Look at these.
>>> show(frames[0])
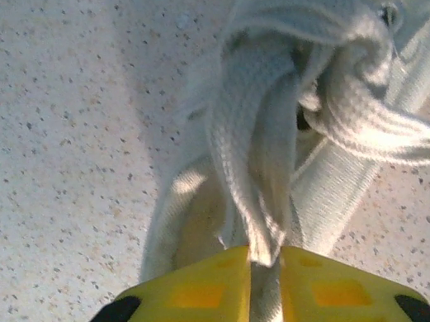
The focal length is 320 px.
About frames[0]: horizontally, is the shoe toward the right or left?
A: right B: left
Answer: A
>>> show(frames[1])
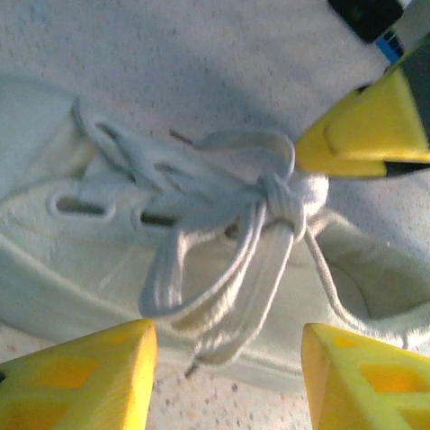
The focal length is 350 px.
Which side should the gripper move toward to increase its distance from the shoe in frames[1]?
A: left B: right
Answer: B
